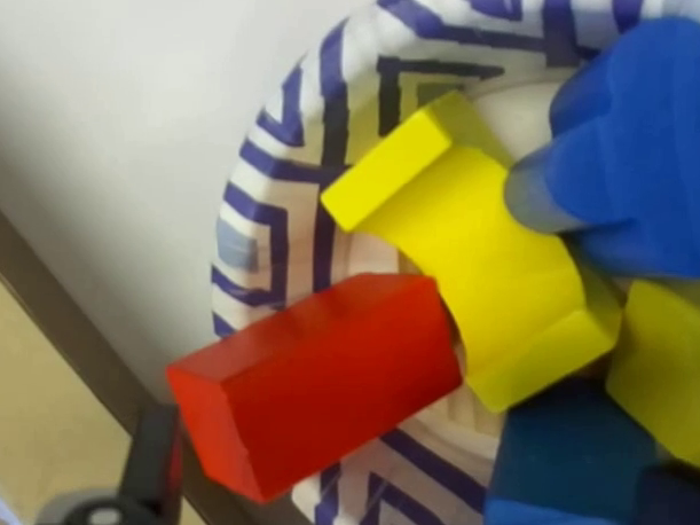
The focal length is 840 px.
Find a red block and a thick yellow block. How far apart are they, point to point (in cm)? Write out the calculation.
Red block: pixel (297, 389), depth ≈ 17.1 cm
Thick yellow block: pixel (536, 314), depth ≈ 16.5 cm
Gap across the image ≈ 4.9 cm
Depth gap = 17.1 − 16.5 = 0.6 cm
Total distance = √(gap across the image² + depth gap²) = √(4.9² + 0.6²) = 4.9 cm
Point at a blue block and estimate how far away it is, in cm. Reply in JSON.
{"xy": [678, 131], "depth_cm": 13.1}
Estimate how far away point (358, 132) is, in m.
0.178
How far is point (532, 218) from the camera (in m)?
0.154
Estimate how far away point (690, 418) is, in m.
0.150
